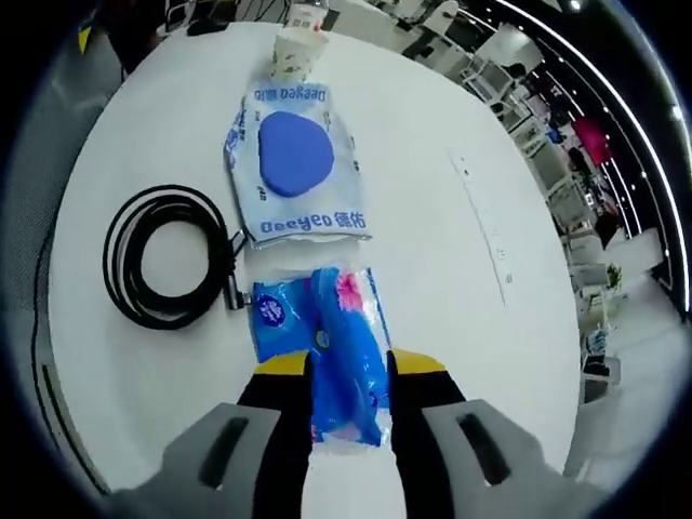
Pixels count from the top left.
### Estimate how far from the lens the white table at (454,249) is. Round it.
about 27 cm

### Am I right that the wipes pack at (292,162) is closer to the camera than the blue tissue pack at (322,351), or not?
no

### At what distance from the camera does the spot at (360,311) appear? Round it.
about 15 cm

### What's the range from the camera to the spot at (212,386)? Round it.
about 12 cm

